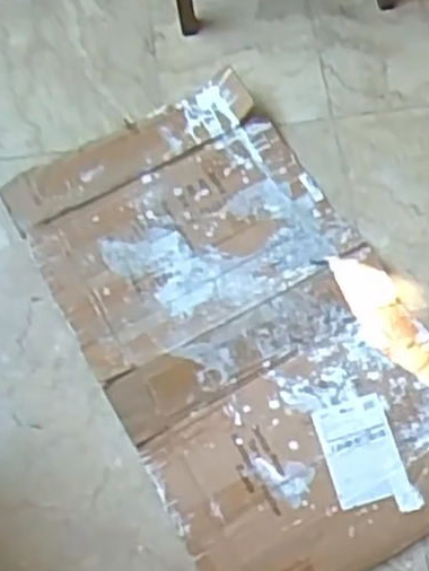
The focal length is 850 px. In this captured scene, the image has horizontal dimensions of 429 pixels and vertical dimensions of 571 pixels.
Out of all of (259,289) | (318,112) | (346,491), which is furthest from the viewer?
(318,112)

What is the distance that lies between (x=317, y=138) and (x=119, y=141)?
34.8 cm

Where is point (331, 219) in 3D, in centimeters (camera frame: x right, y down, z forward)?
(19.7, -11.1, 140.9)

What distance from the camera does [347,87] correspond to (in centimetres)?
156.0

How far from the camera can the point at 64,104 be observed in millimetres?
1551

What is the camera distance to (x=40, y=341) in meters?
1.343

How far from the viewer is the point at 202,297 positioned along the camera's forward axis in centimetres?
135.3

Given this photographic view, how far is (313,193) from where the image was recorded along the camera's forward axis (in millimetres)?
1434

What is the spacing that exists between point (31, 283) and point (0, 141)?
0.914 feet

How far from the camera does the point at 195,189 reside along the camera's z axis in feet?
4.753

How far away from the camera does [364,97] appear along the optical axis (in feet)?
5.060

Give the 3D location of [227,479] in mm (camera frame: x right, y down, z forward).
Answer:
(20, 272, 1187)

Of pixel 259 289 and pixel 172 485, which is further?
pixel 259 289

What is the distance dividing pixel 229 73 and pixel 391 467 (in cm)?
76.9

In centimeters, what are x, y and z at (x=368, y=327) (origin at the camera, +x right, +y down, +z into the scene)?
(23.9, 6.6, 129.3)

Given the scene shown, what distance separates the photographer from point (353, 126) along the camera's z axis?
1519 mm

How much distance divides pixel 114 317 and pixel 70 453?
0.221 meters

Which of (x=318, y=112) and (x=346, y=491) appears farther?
(x=318, y=112)

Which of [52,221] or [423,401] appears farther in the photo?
[52,221]

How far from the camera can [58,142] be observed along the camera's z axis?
1.513 m

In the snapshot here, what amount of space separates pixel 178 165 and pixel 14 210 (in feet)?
0.918

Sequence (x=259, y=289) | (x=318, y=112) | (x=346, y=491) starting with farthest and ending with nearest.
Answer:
(x=318, y=112) → (x=259, y=289) → (x=346, y=491)

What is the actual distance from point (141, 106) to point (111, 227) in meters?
0.244
